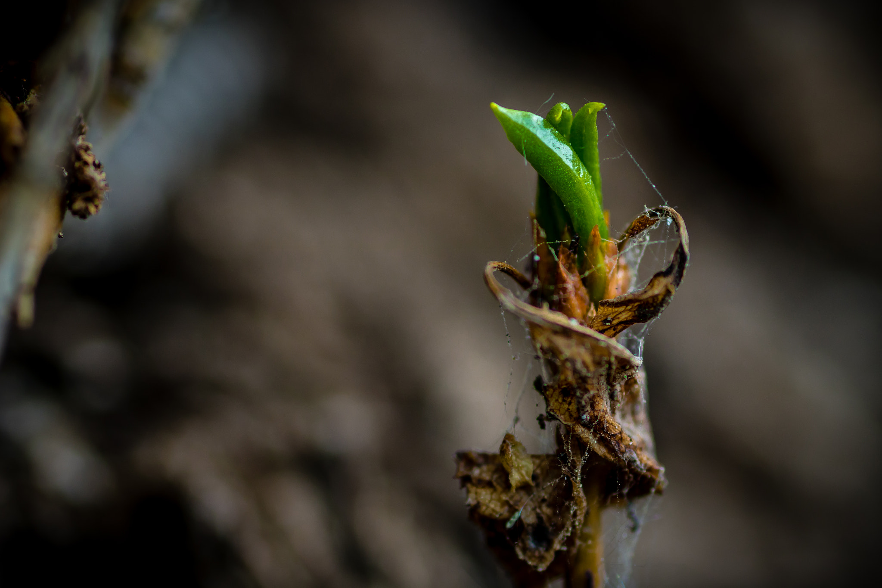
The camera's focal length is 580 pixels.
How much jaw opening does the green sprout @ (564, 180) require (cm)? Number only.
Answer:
0.5
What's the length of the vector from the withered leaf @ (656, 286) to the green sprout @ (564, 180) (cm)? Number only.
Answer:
1.1
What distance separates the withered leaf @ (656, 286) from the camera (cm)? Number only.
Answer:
4.6
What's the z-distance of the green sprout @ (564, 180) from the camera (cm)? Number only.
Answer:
4.6
